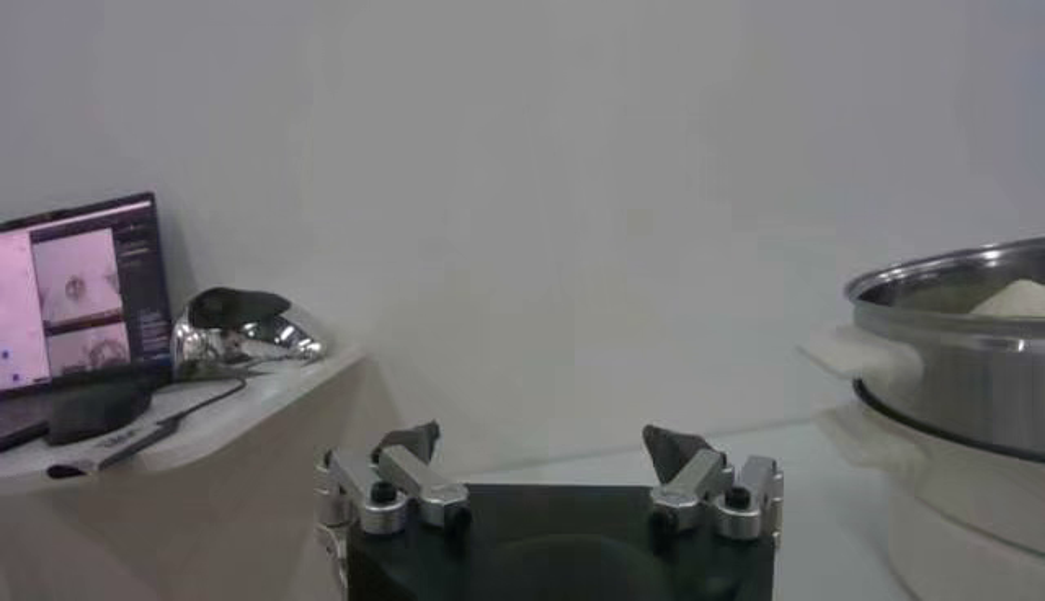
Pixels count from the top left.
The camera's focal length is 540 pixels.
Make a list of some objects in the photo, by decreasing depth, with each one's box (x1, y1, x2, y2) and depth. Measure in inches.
black laptop: [0, 193, 170, 451], 29.8 in
shiny silver helmet: [171, 287, 328, 379], 27.0 in
black computer mouse: [46, 377, 158, 446], 20.1 in
white electric steamer pot: [802, 238, 1045, 601], 12.0 in

